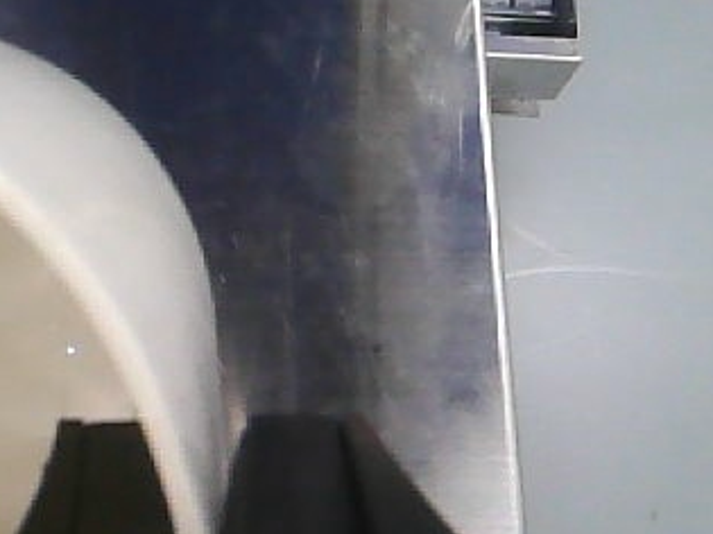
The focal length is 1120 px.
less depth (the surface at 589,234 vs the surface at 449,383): the surface at 449,383
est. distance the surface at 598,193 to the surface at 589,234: 4.5 cm
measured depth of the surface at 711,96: 119.9 cm
